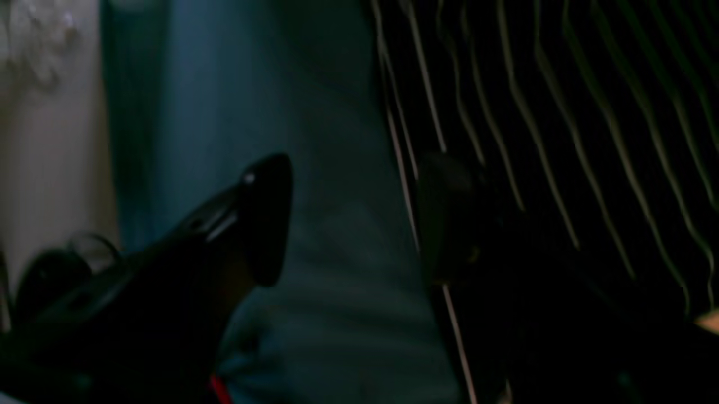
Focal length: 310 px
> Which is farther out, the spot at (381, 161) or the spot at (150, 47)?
The spot at (150, 47)
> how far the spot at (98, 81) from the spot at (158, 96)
7.2 cm
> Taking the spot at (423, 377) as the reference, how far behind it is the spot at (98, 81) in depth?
7.0 cm
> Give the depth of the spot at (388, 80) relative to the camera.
25.1 cm
